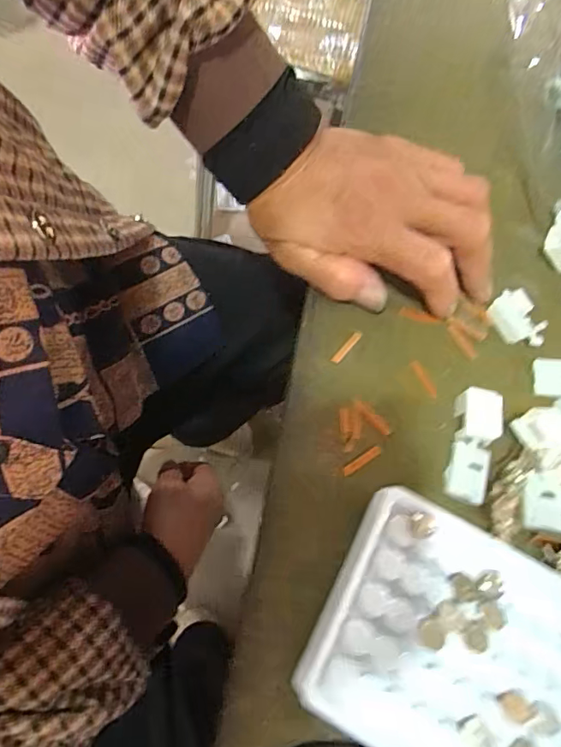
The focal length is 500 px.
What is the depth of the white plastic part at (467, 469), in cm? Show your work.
Edges: (469, 441), (469, 505)
Real size ≈ 3.2 cm
Size in pixels = 505 - 441 = 64 px
Distance from the camera = focal length · real size / size in pixels = 500 · 3.2 / 64 = 25.0 cm
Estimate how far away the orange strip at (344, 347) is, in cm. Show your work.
Edges: (360, 332), (332, 363)
Real size ≈ 2.3 cm
Size in pixels = √((360 - 332)² + (363 - 332)²) = 42 px
Distance from the camera = focal length · real size / size in pixels = 500 · 2.3 / 42 = 27.4 cm
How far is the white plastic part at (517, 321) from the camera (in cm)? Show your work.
Edges: (501, 292), (540, 346)
Real size ≈ 3.7 cm
Size in pixels = √((540 - 501)² + (346 - 292)²) = 67 px
Distance from the camera = focal length · real size / size in pixels = 500 · 3.7 / 67 = 27.6 cm
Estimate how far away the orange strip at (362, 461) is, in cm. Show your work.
Edges: (343, 474), (380, 447)
Real size ≈ 2.3 cm
Size in pixels = √((380 - 343)² + (474 - 447)²) = 46 px
Distance from the camera = focal length · real size / size in pixels = 500 · 2.3 / 46 = 25.0 cm
